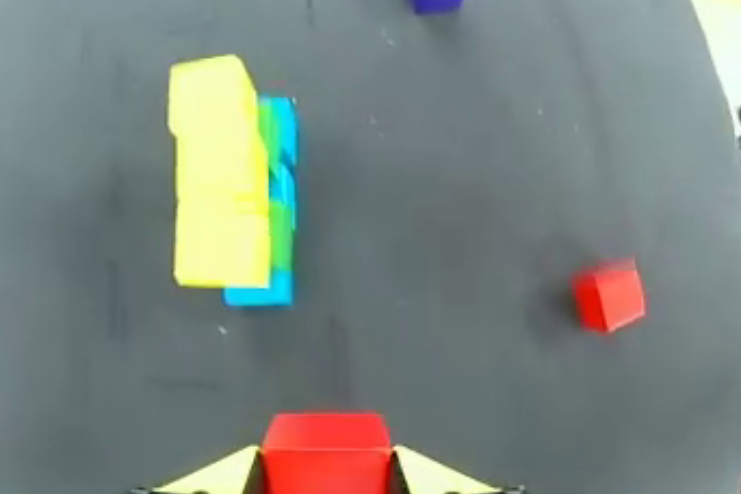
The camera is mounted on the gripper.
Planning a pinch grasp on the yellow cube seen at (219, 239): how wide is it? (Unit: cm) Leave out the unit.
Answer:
3.5
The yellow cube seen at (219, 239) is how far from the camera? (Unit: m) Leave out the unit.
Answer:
0.165
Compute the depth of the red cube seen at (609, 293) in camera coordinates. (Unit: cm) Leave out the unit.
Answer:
21.5
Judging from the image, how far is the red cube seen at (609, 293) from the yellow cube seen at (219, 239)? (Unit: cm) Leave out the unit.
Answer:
20.2
